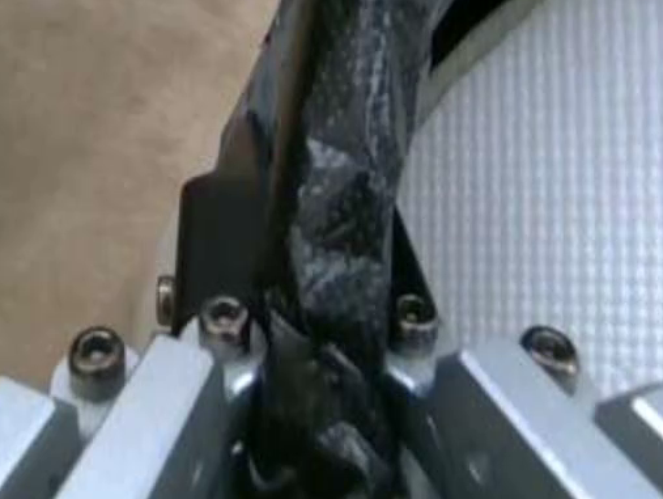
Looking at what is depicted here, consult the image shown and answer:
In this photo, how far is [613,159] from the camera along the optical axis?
184 mm

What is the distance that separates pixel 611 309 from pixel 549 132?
0.037 m

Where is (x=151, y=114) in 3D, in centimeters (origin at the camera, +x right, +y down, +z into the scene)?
(-14.3, -8.0, 49.0)

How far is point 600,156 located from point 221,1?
17.01 inches

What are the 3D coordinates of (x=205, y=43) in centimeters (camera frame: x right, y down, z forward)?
(-10.8, -13.3, 53.5)

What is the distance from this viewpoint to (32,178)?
42.5 cm

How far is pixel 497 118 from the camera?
0.188m

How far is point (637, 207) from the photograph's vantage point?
0.182 m

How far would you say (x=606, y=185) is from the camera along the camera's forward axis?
183mm

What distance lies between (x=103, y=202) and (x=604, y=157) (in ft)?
1.176

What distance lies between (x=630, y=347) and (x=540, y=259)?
0.026 m

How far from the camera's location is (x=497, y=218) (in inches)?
7.32

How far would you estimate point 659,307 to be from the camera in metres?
0.180

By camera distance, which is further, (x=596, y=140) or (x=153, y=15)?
(x=153, y=15)

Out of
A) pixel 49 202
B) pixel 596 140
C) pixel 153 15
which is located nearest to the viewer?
pixel 596 140

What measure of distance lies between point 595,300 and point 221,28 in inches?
16.96

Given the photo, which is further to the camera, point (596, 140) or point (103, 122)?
point (103, 122)

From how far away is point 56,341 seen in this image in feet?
1.351

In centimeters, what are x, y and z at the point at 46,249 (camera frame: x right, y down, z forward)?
(-19.6, 0.1, 42.0)

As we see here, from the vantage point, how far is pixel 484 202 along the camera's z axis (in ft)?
0.612

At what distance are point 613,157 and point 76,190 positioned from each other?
36.5 cm

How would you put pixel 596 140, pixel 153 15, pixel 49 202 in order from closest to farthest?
pixel 596 140, pixel 49 202, pixel 153 15
